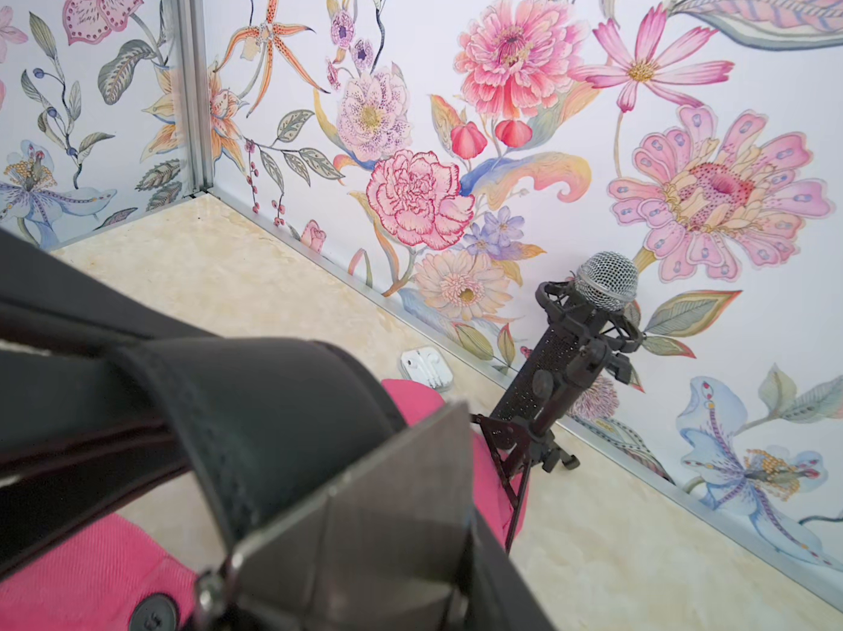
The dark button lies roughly 29.2 centimeters from the fingertips.
